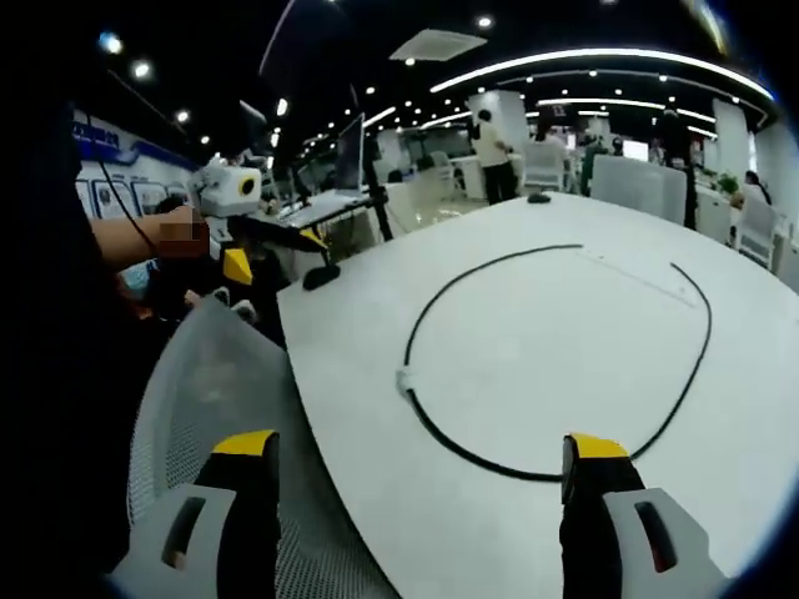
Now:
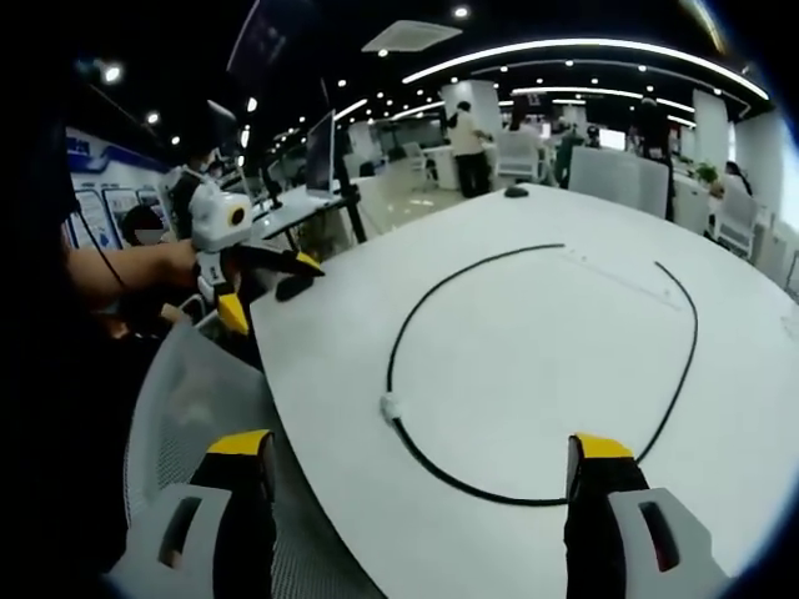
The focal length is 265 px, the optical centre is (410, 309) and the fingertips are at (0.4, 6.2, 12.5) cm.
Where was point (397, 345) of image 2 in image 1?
[417, 326]
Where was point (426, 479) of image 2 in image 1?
[436, 449]
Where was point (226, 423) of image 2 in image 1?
[245, 400]
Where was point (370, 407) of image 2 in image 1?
[386, 380]
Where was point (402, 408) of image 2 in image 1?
[416, 381]
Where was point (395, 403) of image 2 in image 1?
[410, 376]
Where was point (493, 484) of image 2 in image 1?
[504, 458]
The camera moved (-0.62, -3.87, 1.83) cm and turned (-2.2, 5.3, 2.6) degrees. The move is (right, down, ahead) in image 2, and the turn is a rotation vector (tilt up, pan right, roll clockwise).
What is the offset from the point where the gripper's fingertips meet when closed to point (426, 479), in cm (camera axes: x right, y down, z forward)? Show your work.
Match in image 1: (436, 449)
Lens distortion: too large to triangulate
Estimated depth ≈ 21.4 cm
Right of the camera ≈ 1.5 cm
Down from the camera ≈ 16.3 cm
From the fingertips = (right, down, depth) - fingertips = (1.5, 16.3, 21.4) - (0.4, 6.2, 12.5) = (1.1, 10.1, 8.9) cm
Between the fingers? no
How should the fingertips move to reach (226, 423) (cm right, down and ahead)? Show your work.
Match in image 1: (245, 400)
Lens distortion: too large to triangulate
Estimated depth ≈ 24.3 cm
Right of the camera ≈ -22.5 cm
Down from the camera ≈ 14.0 cm
From the fingertips = (right, down, depth) - fingertips = (-22.5, 14.0, 24.3) - (0.4, 6.2, 12.5) = (-22.9, 7.8, 11.8) cm
Between the fingers? no
